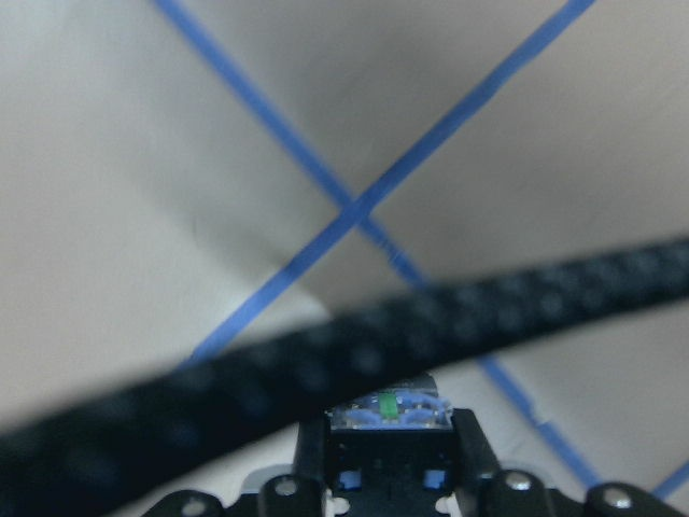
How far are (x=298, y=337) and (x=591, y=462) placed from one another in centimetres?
22.4

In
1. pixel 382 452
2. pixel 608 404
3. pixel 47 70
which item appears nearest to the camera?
pixel 382 452

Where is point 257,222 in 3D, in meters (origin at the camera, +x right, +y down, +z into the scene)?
(-0.049, -0.019, 0.269)

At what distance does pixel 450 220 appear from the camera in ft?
0.888

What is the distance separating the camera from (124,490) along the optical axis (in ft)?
0.404

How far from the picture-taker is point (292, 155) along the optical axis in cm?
26.5

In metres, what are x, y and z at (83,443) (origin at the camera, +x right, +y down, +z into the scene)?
(-0.067, 0.047, 0.125)

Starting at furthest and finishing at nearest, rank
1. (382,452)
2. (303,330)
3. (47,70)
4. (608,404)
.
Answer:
1. (608,404)
2. (47,70)
3. (303,330)
4. (382,452)

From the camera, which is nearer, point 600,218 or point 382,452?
point 382,452

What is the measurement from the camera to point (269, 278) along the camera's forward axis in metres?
0.272

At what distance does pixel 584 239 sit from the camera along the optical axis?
275 millimetres

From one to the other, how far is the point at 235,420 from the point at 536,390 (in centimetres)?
19.7

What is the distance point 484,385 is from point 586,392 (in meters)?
0.060

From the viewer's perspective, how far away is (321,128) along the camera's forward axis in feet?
0.865

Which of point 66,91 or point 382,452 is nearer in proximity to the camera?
point 382,452

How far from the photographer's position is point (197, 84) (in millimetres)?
260

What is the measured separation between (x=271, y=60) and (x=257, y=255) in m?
0.103

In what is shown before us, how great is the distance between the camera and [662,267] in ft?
0.934

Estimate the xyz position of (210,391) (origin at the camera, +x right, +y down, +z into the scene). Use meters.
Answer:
(-0.043, 0.042, 0.155)

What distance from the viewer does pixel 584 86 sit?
265 mm

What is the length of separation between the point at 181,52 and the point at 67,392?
0.194m

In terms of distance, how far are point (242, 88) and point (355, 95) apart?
59 millimetres

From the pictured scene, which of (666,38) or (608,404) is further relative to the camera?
(608,404)
